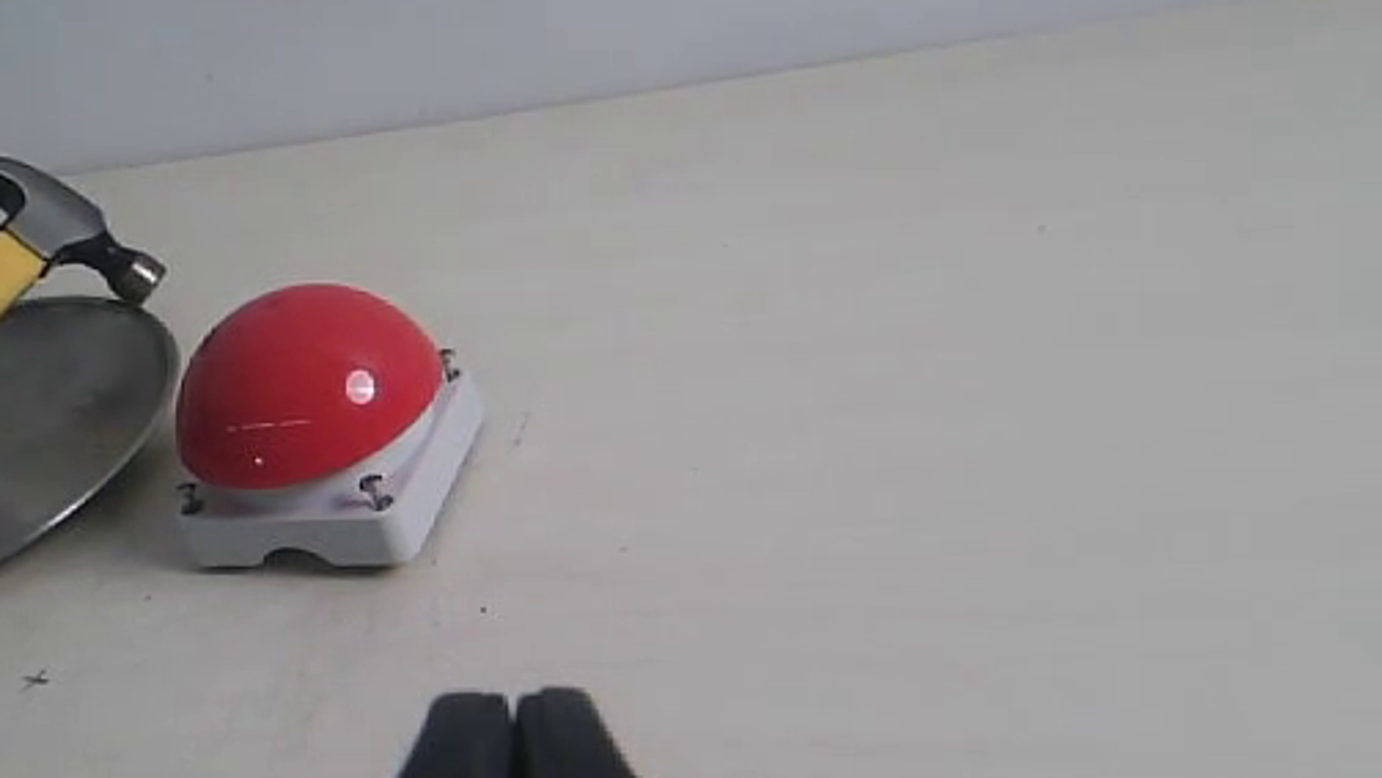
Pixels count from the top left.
The true width of the red button @ (311, 378) is 4 in.
